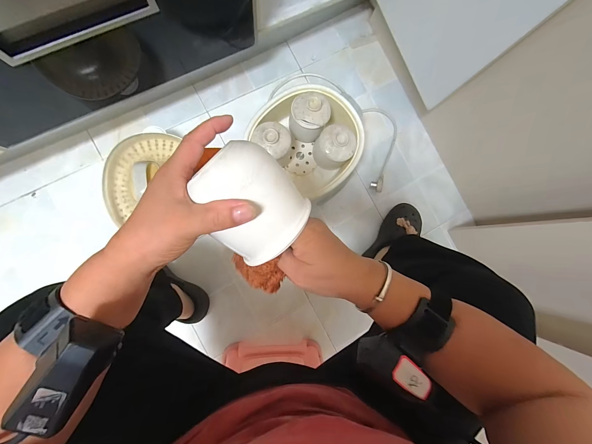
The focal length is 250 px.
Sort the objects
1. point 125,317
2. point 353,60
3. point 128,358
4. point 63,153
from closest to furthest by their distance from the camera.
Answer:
point 125,317 → point 128,358 → point 63,153 → point 353,60

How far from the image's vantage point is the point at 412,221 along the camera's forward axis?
705 mm

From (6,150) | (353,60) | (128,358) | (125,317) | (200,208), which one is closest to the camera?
(200,208)

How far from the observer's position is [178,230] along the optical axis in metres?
0.184

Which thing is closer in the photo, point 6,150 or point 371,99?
point 6,150

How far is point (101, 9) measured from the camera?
1.296 feet

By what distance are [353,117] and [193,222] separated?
1.703 ft

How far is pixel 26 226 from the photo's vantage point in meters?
0.681

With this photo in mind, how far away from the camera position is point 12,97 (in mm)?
626

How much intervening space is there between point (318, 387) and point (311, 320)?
1.351 feet

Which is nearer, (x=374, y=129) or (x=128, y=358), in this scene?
(x=128, y=358)

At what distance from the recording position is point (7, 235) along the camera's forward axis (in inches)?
26.30

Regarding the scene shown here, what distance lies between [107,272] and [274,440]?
18.2cm

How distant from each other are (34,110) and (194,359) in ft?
2.472

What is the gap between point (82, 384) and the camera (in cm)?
16.7

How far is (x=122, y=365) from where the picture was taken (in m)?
0.345

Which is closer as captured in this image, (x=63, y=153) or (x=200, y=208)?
(x=200, y=208)

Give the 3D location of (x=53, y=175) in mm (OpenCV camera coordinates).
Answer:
(-639, -123, 671)

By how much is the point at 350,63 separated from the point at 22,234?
1.034 meters

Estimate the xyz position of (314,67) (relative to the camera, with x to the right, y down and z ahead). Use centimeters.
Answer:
(5.4, -46.3, 76.3)

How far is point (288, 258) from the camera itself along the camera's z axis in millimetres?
239

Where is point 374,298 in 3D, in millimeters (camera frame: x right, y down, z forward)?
(74, 72, 239)

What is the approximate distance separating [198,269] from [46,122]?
557mm
